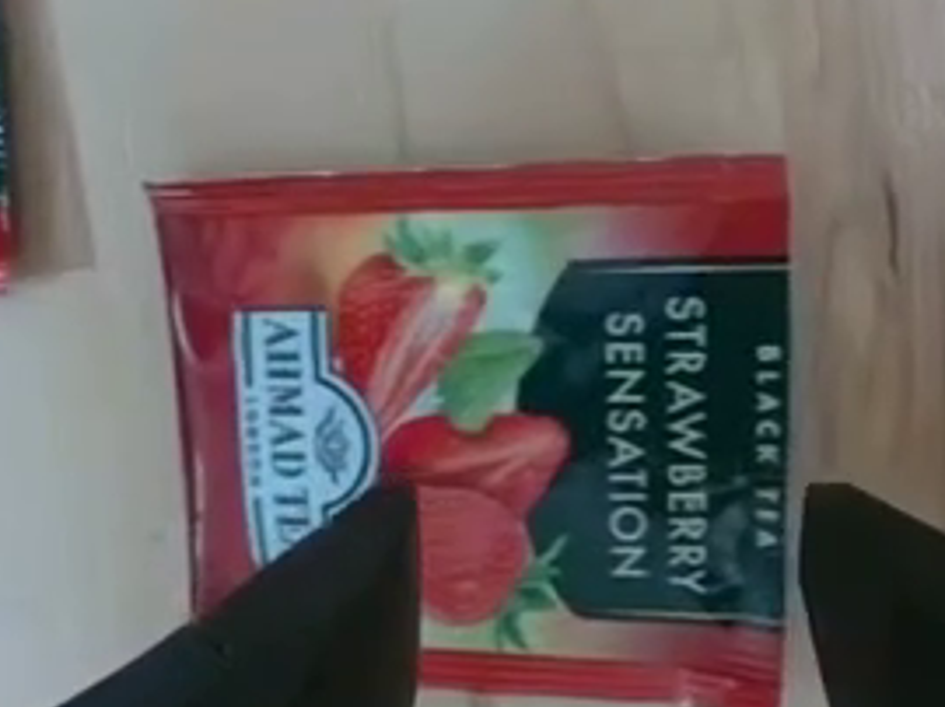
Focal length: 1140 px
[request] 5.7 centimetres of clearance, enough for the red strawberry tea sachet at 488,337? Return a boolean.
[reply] False
